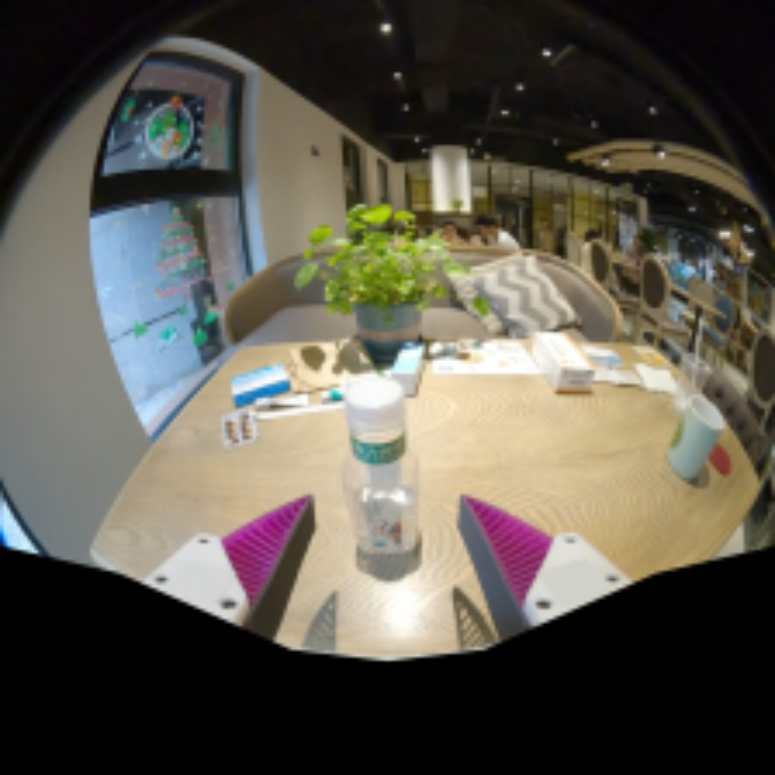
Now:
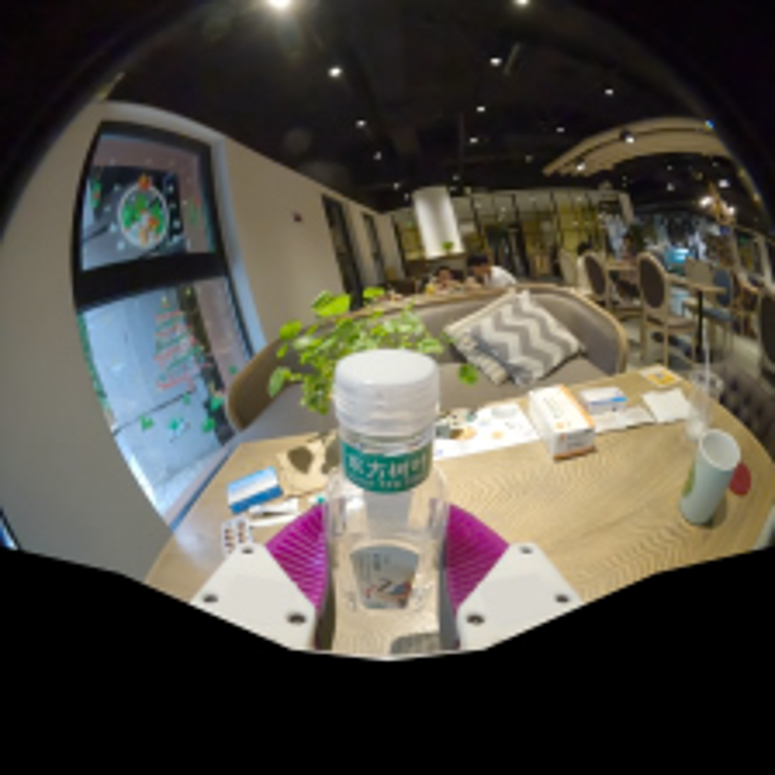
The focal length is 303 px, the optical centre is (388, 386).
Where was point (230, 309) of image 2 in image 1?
[236, 228]
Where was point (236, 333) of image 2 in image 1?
[239, 252]
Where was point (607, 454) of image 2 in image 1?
[602, 400]
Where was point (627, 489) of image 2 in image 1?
[621, 430]
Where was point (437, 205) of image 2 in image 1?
[454, 164]
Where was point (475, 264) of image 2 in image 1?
[484, 225]
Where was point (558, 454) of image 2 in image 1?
[560, 388]
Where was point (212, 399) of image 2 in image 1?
[206, 313]
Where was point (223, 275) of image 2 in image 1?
[235, 194]
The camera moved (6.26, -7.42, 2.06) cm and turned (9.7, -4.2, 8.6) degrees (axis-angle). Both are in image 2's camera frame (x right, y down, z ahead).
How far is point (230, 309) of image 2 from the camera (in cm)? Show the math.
Same point in image 1: (236, 228)
Lens distortion: too large to triangulate
Depth by eye ≈ 161.3 cm
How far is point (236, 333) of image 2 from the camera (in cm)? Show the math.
Same point in image 1: (239, 252)
Lens distortion: too large to triangulate
Depth by eye ≈ 166.6 cm
